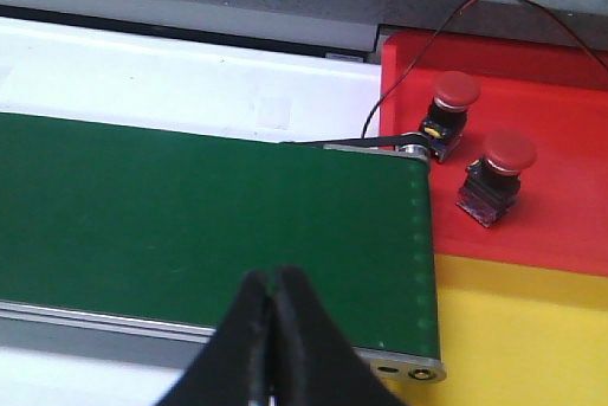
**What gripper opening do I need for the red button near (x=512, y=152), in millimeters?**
34 mm

